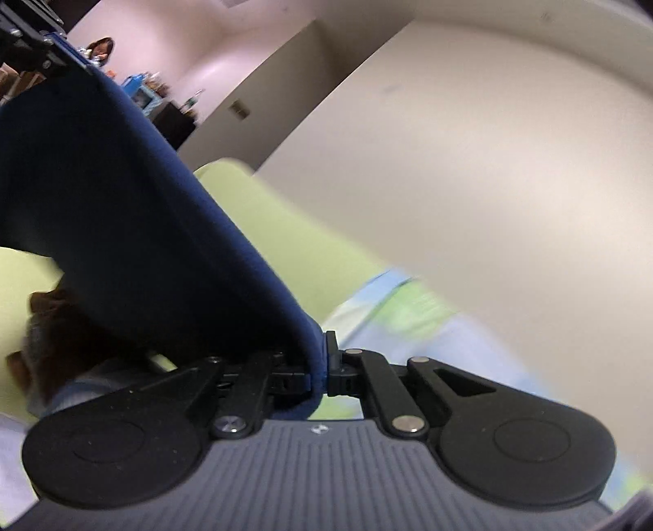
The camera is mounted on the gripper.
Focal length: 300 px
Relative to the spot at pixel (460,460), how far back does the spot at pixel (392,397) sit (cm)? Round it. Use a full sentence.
The depth offset of the spot at pixel (392,397) relative to the spot at pixel (460,460) is 2 cm.
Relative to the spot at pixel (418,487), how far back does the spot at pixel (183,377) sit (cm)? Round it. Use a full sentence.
The depth offset of the spot at pixel (183,377) relative to the spot at pixel (418,487) is 3 cm.
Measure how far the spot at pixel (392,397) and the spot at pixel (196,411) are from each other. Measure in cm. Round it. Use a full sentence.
Taking depth into account, the spot at pixel (392,397) and the spot at pixel (196,411) are 5 cm apart.
